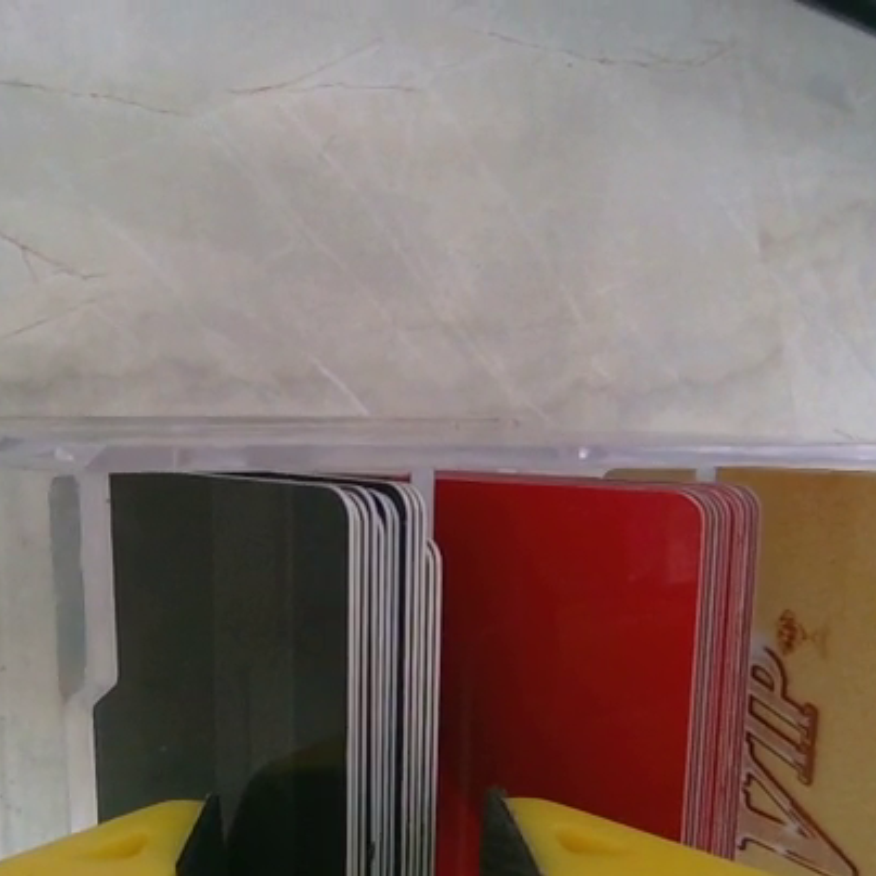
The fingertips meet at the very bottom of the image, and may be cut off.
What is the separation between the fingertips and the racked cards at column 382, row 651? 28mm.
